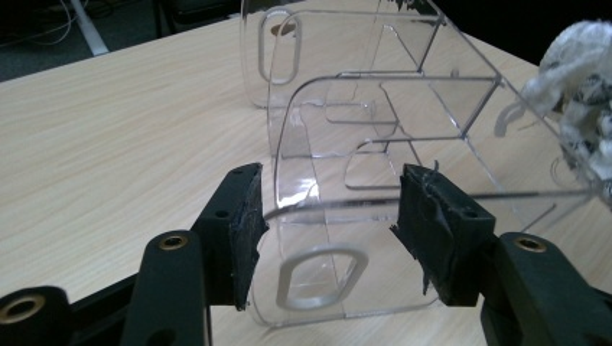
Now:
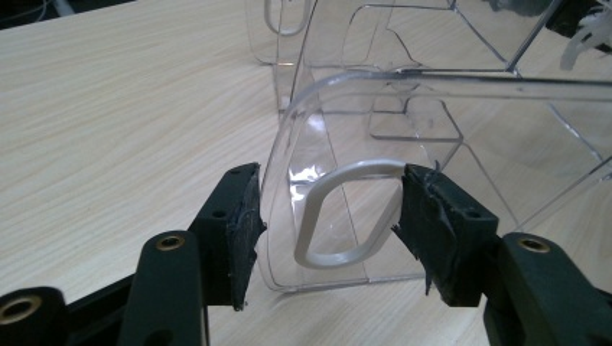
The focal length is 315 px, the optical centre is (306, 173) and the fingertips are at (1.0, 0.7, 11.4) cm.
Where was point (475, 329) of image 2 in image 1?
out of view
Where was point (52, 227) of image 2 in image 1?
[79, 254]
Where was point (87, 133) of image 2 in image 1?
[108, 170]
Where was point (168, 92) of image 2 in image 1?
[177, 132]
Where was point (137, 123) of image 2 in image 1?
[151, 160]
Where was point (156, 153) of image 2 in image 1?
[166, 189]
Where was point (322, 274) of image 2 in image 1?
[303, 313]
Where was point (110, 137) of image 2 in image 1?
[127, 174]
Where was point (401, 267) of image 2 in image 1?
[374, 304]
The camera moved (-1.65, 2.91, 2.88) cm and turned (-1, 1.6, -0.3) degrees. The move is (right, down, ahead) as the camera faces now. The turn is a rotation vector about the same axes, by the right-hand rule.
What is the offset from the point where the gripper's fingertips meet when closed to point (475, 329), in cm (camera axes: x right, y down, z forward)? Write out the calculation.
In image 1: out of view, so can't triangulate
Depth by eye: about 17.8 cm
Right of the camera: about 9.7 cm
Down from the camera: about 9.0 cm
Offset = (right, down, depth) - fingertips = (9.7, 9.0, 17.8) - (1.0, 0.7, 11.4) = (8.7, 8.3, 6.4) cm
Would closing now pinch that exact spot? no
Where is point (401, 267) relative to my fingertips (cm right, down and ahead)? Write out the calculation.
In image 1: (374, 304)
Lens distortion: small
Without the rotation = (374, 304) rotated by (1, -1.6, 0.3) degrees = (364, 297)
Shift in x = 364 - 401 = -37 px
Pixels from centre = 364 - 306 = 58 px
Depth = (focal length * move right - pixels from centre * move ahead) / shift = (315 * (-1.65) - 58 * 2.88) / (-37) = (-519.75 - 167.04) / (-37) = -686.79 / (-37) = 18.6 cm
Right of the camera = (x - centre x) * depth / focal length = (401 - 306) * 18.6 / 315 = 5.6 cm
Down from the camera = (y - centre y) * depth / focal length = (267 - 173) * 18.6 / 315 = 5.6 cm
Offset = (right, down, depth) - fingertips = (5.6, 5.6, 18.6) - (1.0, 0.7, 11.4) = (4.6, 4.9, 7.2) cm
Would closing now pinch that exact spot? no
